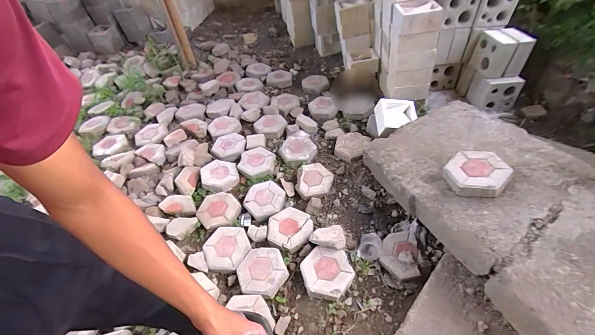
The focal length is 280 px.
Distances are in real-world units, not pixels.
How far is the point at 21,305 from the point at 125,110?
6.437 feet

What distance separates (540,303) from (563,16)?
2.125 metres

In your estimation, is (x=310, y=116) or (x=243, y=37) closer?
(x=310, y=116)

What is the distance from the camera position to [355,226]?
1.329m

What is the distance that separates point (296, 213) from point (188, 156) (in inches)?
28.42

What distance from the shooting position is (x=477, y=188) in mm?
1030

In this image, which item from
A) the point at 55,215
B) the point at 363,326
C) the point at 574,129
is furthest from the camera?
the point at 574,129

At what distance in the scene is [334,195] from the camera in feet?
4.717

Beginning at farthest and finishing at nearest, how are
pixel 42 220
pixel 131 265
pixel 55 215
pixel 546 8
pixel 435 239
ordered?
pixel 546 8
pixel 435 239
pixel 42 220
pixel 131 265
pixel 55 215

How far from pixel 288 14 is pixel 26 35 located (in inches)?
99.81

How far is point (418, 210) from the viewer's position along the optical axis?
44.68 inches

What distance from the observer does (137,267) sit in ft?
1.283

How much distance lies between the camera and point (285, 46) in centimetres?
249.7

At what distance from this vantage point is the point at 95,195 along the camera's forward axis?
33.7cm

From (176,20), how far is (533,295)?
2.623 m

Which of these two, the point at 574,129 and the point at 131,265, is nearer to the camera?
the point at 131,265

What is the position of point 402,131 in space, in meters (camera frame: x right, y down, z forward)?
(0.548, -0.190, 1.451)

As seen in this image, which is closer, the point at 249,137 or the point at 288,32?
the point at 249,137

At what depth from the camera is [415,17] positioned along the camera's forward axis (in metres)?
1.441

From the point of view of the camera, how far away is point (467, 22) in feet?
6.221

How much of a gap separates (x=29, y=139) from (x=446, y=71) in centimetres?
218.7

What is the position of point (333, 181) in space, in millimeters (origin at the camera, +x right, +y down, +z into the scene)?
(191, 75, 1487)

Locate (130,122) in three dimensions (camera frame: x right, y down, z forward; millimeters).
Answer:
(-1150, -313, 1916)
